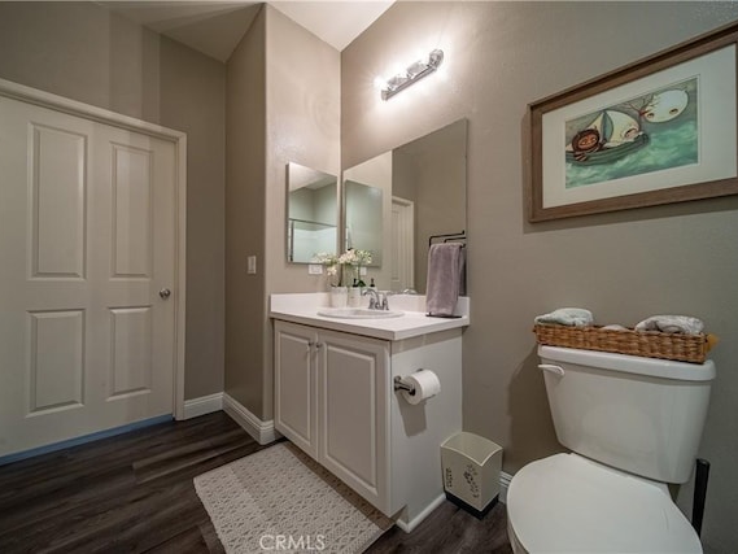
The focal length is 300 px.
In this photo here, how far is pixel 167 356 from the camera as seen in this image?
1.99 metres

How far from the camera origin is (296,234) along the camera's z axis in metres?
1.91

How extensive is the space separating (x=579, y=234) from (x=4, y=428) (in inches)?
113

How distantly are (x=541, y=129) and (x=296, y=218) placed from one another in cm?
137

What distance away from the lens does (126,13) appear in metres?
1.80

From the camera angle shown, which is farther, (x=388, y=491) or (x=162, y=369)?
(x=162, y=369)

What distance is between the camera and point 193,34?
6.52 feet

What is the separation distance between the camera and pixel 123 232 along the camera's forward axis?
184 centimetres

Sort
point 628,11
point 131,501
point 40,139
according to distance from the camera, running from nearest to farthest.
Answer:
point 628,11 < point 131,501 < point 40,139

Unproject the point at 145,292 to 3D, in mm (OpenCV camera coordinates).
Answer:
(-1492, 103, 1922)

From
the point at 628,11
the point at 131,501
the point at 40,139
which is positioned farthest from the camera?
the point at 40,139

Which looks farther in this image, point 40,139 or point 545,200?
point 40,139

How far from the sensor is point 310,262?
6.44ft

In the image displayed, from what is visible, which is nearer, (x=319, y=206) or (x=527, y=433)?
(x=527, y=433)

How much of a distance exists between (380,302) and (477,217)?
0.68 metres

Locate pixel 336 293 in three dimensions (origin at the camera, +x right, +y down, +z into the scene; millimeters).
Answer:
(-222, 111, 1964)

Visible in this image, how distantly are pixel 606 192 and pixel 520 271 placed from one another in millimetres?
395

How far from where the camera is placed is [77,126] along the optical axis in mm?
1683

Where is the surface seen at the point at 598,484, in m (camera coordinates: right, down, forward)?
(0.63, 0.57, 0.84)

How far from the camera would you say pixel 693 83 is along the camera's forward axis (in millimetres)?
944

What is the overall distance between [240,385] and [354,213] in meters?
1.42

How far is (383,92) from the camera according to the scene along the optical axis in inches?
72.5

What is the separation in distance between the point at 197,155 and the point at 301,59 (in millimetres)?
988
